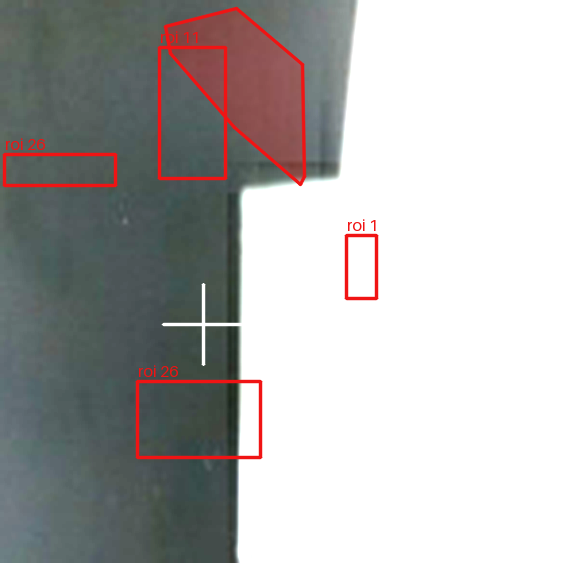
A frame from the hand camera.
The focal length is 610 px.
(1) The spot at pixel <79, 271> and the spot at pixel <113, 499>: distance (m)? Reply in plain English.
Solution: The spot at pixel <79, 271> and the spot at pixel <113, 499> sit about 0.038 meters from each other.
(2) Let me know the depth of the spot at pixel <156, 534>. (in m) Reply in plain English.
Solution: The spot at pixel <156, 534> lies at roughly 0.172 meters from the camera.
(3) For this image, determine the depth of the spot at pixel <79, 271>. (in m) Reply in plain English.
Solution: From where the picture was taken, the spot at pixel <79, 271> is about 0.168 meters away.
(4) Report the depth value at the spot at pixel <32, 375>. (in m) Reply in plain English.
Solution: Relative to the camera, the spot at pixel <32, 375> sits at a depth of 0.167 meters.
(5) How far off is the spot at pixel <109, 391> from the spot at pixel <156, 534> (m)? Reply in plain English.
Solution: The spot at pixel <156, 534> and the spot at pixel <109, 391> sit about 0.027 meters from each other.
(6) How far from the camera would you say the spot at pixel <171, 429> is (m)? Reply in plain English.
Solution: The estimated depth of the spot at pixel <171, 429> from the camera is 0.172 meters.
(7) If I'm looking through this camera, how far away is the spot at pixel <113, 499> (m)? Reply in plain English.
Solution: The distance from the camera to the spot at pixel <113, 499> is 0.170 meters.
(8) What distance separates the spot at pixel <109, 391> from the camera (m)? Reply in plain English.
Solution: From the viewpoint of this photo, the spot at pixel <109, 391> is 0.170 meters away.
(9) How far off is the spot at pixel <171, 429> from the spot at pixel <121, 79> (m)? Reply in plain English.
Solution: The distance of the spot at pixel <121, 79> from the spot at pixel <171, 429> is about 0.058 meters.
